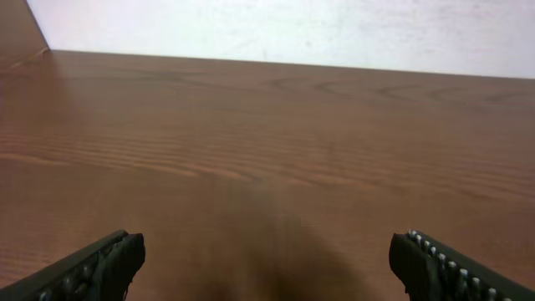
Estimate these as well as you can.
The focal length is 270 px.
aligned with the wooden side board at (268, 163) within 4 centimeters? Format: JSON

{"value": false}

